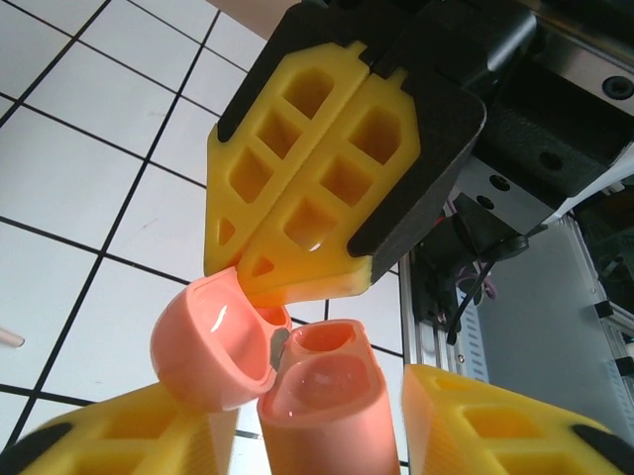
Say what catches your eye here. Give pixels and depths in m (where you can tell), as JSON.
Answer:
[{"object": "lid", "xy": [213, 341], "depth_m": 0.066}, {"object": "charging case", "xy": [322, 396]}]

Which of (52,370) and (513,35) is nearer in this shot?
(513,35)

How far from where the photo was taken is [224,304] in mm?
80

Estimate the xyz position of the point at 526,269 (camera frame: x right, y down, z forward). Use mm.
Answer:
(353, 50, 650)

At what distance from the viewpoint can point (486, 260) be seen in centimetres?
43.0

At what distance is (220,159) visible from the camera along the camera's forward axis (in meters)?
0.096

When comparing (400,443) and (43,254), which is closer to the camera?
(43,254)

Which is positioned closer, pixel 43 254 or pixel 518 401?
pixel 518 401

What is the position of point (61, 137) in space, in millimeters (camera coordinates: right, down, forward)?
(-203, -82, 311)

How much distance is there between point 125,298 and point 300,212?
237 millimetres

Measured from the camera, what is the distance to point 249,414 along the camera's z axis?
293 millimetres

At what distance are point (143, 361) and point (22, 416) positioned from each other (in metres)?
0.070

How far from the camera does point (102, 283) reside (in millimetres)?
277

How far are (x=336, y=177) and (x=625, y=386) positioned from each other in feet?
2.649

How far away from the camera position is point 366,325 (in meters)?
0.399

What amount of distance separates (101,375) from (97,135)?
0.199 metres

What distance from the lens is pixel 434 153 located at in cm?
7.8

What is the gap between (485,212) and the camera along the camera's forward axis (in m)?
0.408
